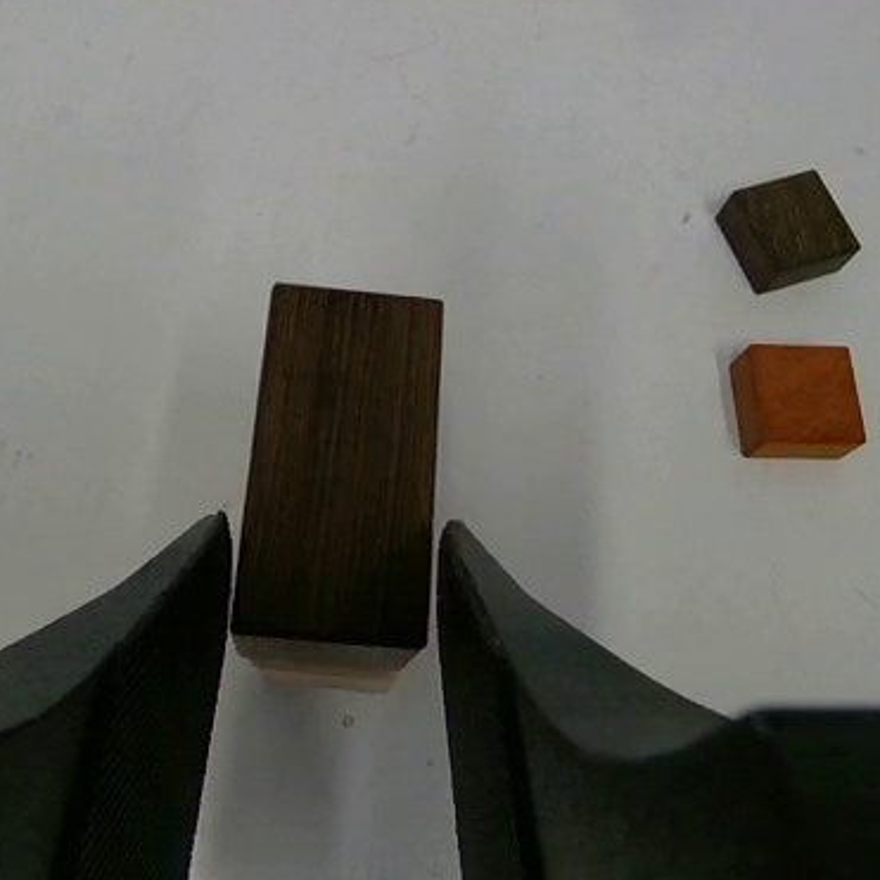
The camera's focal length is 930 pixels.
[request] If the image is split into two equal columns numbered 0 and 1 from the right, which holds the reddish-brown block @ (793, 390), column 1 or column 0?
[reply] Column 0
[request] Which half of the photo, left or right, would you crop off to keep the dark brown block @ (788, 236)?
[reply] Left
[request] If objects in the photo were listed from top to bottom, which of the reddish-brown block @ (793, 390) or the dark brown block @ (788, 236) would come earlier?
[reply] The dark brown block
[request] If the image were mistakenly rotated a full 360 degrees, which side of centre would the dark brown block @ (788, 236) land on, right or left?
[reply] Right
